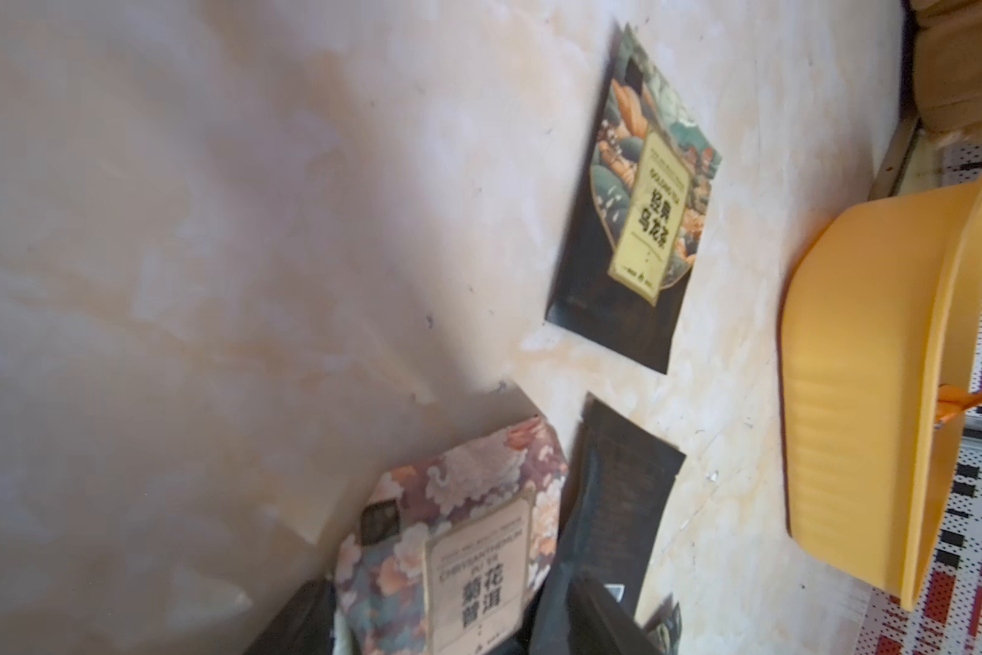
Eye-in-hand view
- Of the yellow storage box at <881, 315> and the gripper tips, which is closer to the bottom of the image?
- The gripper tips.
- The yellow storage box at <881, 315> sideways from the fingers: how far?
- Right: 21.1 cm.
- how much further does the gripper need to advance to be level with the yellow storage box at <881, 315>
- 12.7 cm.
